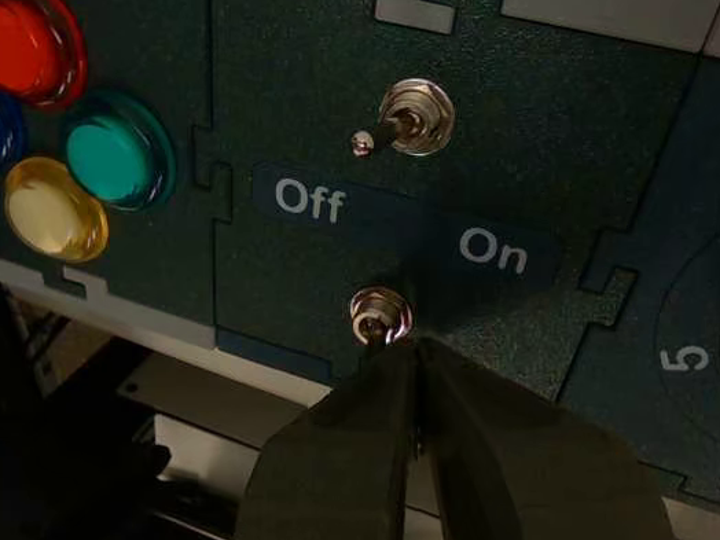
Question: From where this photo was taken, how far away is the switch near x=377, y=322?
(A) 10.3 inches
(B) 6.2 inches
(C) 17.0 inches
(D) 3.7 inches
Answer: B

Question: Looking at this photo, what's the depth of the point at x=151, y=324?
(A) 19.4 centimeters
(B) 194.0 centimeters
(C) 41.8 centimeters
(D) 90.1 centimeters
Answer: A

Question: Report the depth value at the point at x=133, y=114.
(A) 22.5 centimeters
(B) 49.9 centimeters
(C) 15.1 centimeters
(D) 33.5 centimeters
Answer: C

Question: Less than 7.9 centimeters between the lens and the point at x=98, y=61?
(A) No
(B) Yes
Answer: A

